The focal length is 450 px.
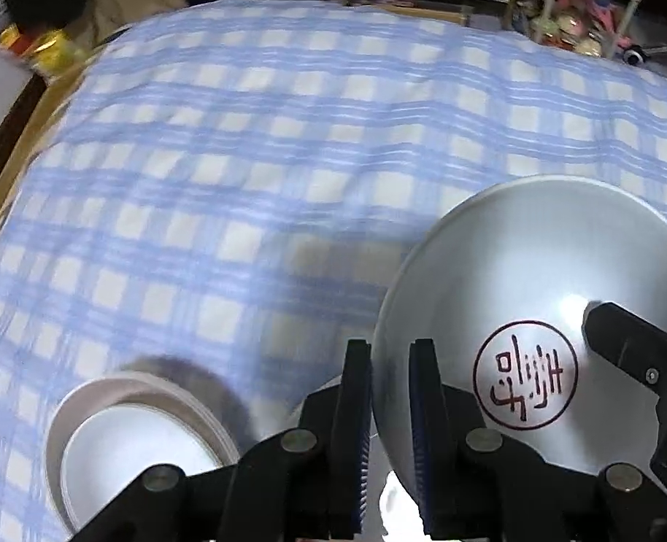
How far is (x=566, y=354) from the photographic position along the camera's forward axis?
0.482 ft

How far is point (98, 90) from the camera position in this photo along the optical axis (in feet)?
1.415

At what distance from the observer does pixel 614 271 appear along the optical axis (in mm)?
136

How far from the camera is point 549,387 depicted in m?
0.146

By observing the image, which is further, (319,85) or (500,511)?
(319,85)

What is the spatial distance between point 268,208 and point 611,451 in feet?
0.892

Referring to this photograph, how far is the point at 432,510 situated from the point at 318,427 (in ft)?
0.100

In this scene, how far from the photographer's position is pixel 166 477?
0.232 feet

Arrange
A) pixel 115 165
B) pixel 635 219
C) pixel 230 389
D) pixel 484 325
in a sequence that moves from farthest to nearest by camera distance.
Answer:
pixel 115 165 → pixel 230 389 → pixel 484 325 → pixel 635 219

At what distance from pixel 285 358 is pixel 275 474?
22.3 centimetres

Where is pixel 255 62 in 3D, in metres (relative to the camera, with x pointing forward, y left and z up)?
(0.399, 0.080, 0.199)

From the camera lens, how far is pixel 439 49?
1.257 ft

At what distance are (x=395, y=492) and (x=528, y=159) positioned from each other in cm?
27.1

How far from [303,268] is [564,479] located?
252mm

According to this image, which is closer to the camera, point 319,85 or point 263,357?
point 263,357

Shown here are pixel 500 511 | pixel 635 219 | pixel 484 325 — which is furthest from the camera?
pixel 484 325

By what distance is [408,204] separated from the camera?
315mm

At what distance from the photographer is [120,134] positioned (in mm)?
382

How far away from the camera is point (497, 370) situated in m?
0.148

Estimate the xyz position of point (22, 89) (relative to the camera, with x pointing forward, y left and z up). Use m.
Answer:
(0.966, 0.893, 0.475)

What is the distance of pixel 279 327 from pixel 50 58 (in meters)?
1.027

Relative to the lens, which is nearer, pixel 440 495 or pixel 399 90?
pixel 440 495

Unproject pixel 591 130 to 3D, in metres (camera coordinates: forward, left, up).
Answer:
(0.337, -0.226, 0.123)
